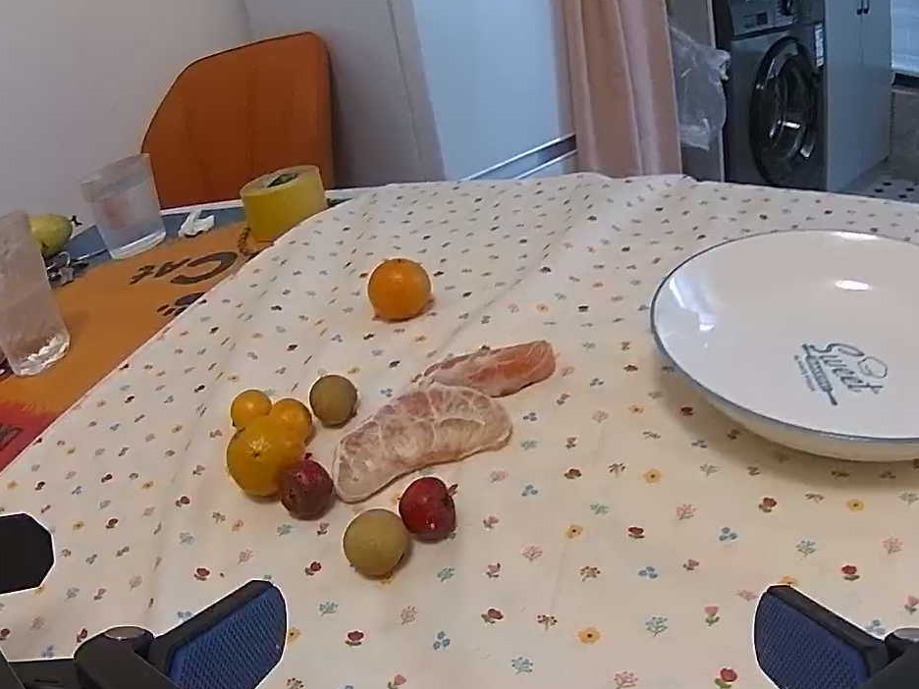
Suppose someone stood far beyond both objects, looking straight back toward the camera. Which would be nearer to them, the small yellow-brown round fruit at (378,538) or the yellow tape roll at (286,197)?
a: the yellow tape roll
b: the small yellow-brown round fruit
a
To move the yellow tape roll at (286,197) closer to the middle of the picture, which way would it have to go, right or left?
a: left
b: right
b
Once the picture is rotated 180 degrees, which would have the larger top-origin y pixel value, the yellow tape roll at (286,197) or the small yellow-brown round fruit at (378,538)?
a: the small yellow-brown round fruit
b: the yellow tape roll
b
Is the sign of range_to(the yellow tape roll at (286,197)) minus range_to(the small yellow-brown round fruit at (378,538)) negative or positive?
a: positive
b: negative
a
